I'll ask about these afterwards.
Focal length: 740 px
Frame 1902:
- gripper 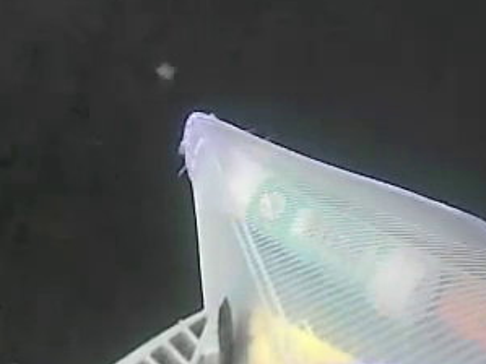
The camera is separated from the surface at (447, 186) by 306 mm.
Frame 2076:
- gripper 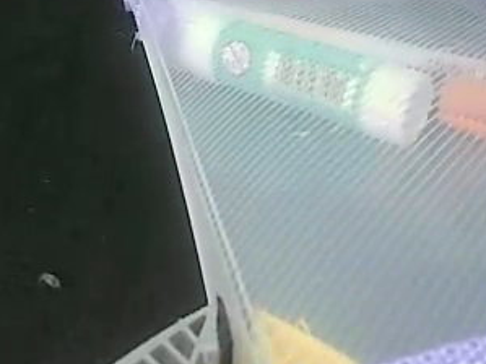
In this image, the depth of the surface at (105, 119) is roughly 262 mm.
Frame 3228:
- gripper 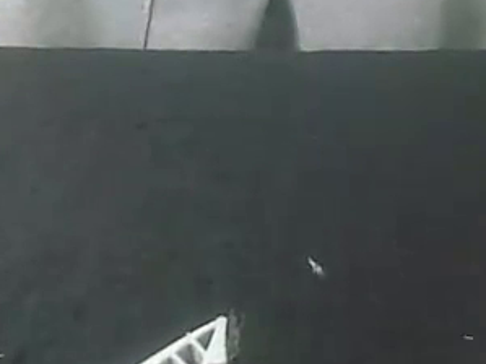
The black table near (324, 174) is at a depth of 382 mm.
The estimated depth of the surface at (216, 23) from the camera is 681 mm.
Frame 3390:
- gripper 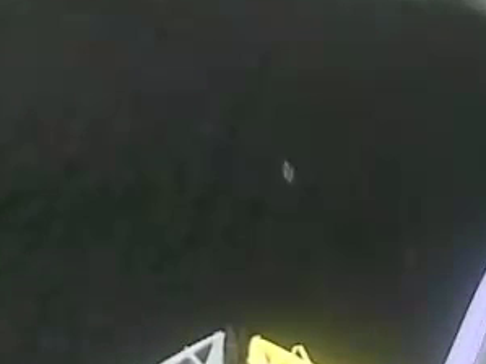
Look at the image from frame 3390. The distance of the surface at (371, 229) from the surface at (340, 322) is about 52 mm.
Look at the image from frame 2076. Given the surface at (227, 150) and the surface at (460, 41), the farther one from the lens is the surface at (460, 41).
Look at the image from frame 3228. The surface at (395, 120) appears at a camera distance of 410 mm.
